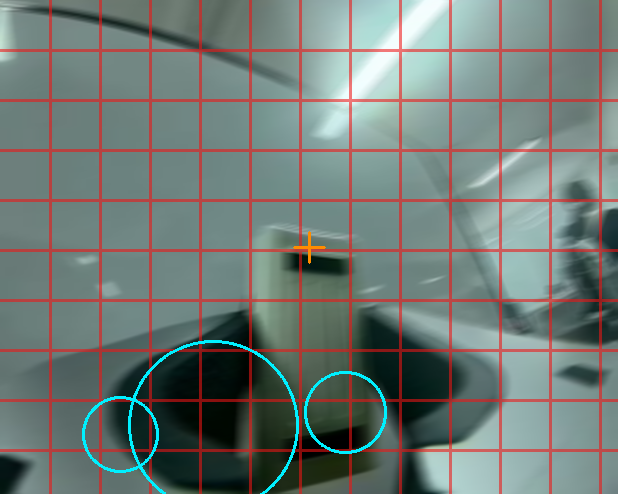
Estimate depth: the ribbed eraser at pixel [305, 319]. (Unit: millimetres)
101
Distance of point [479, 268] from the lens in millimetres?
451
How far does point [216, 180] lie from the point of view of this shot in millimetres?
202
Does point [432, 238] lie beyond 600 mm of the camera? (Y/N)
N.
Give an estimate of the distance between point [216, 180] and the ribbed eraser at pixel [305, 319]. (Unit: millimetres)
160
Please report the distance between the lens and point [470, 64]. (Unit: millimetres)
2155
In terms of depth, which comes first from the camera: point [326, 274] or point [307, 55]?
point [326, 274]
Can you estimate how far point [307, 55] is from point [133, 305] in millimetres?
2624
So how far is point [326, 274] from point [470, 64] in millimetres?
3748
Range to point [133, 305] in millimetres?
130
